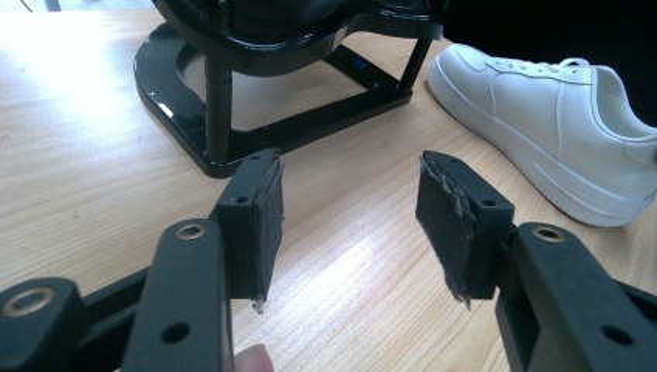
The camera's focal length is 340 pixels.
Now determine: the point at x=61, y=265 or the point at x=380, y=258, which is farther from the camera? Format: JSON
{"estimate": "point at x=380, y=258"}

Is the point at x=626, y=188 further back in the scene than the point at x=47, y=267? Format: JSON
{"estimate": true}

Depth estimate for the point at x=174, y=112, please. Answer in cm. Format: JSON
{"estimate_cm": 27.2}

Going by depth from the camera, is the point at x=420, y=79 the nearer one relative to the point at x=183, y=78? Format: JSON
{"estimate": false}

